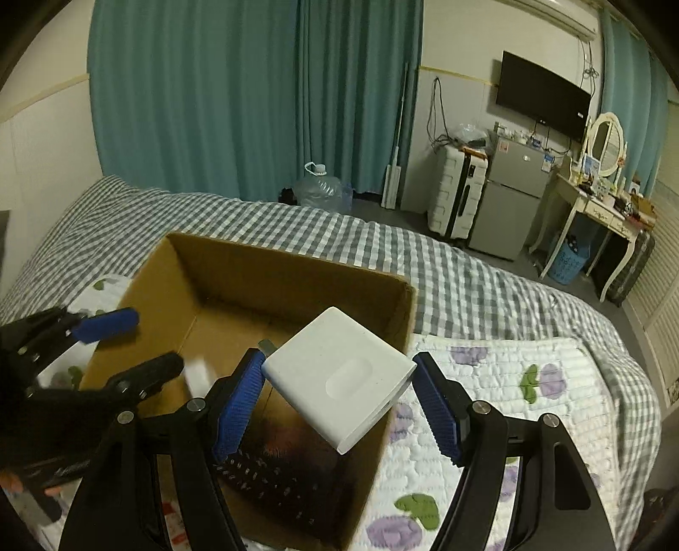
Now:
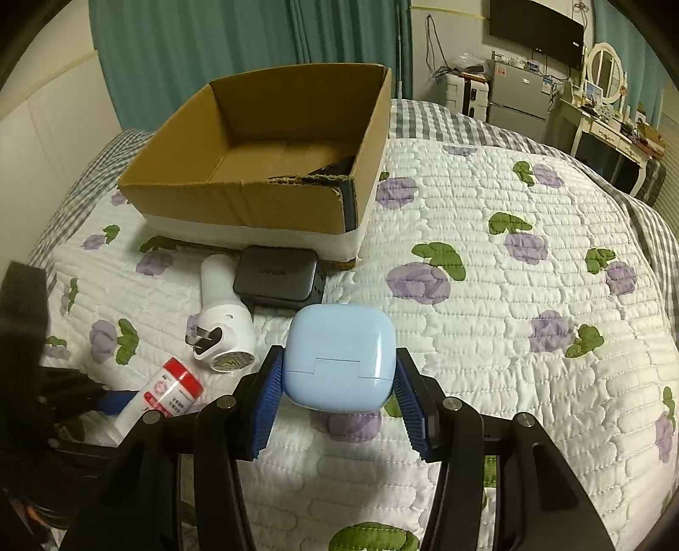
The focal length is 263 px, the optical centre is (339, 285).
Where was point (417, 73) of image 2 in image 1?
[415, 139]
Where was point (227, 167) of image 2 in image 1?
[197, 342]
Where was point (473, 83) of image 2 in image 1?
[473, 159]
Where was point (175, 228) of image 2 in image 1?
hidden
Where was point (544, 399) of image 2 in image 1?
out of view
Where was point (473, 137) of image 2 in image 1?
[485, 319]
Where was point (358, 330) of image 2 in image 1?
out of view
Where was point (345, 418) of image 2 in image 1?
out of view
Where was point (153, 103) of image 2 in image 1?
[140, 146]
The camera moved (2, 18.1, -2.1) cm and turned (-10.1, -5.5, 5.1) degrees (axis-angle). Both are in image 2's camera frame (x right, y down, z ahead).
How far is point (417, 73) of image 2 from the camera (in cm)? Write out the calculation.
In image 1: (415, 139)
Lens distortion: too large to triangulate
Depth ≈ 138.6 cm
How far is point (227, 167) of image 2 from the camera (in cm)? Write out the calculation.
In image 1: (197, 342)
Lens distortion: too large to triangulate
Depth ≈ 29.1 cm
